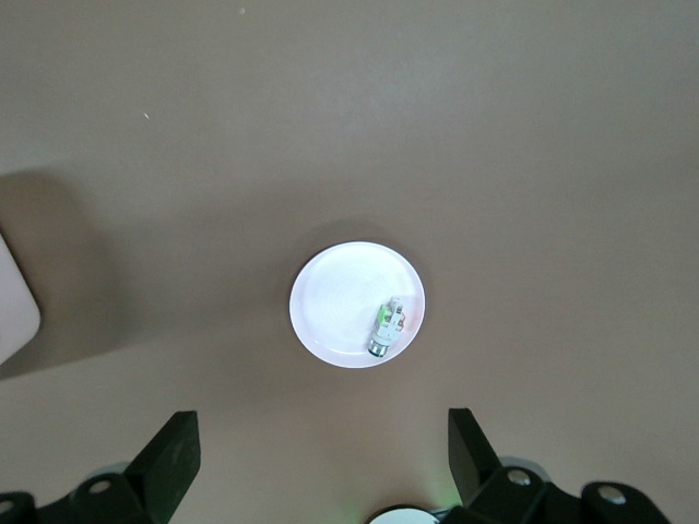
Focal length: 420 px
Find the distance between the pink plate near x=357, y=304 and the camera.
Answer:
Depth: 58.8 cm.
Find the distance between the spot at pixel x=383, y=504 and the camera.
Answer:
Depth: 69.7 cm.
Find the distance between the box near x=13, y=300 and the camera.
Answer:
Depth: 50.5 cm.
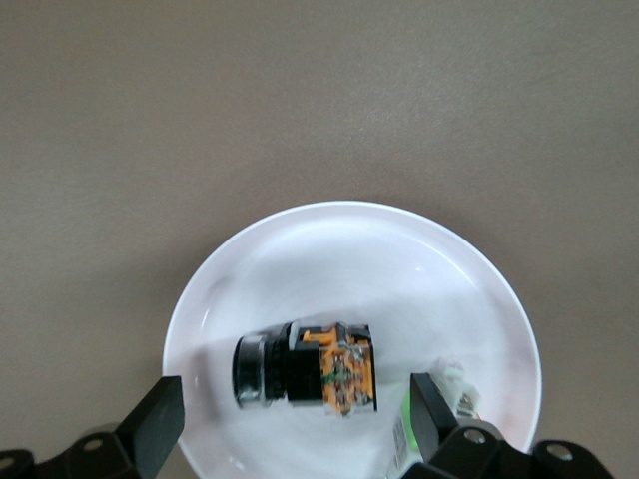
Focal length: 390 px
Find the distance between the spot at pixel x=463, y=218 and the camera.
Answer:
Depth: 18.9 cm.
Find the distance between the orange switch near x=306, y=366 and the camera.
Answer:
Depth: 18.5 cm.
Find the distance between the spot at pixel x=566, y=294 and the camera.
Answer:
Depth: 19.0 cm.
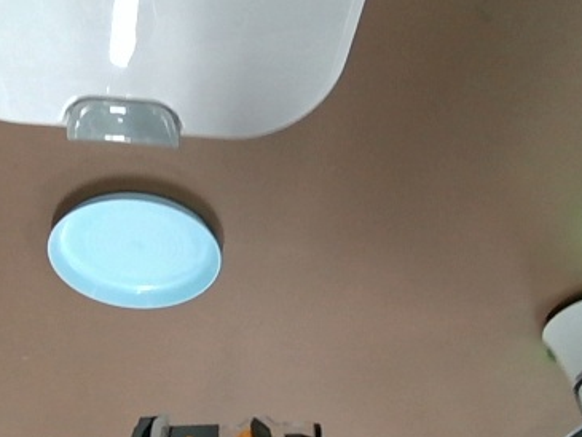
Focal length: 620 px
Find the distance between the spot at pixel x=365, y=310 and the camera.
Answer:
Depth: 79.0 cm.
Find the distance between the spot at pixel x=421, y=359 and the camera.
Answer:
Depth: 89.6 cm.
Find the distance between the spot at pixel x=2, y=388 and the camera.
Answer:
Depth: 87.9 cm.
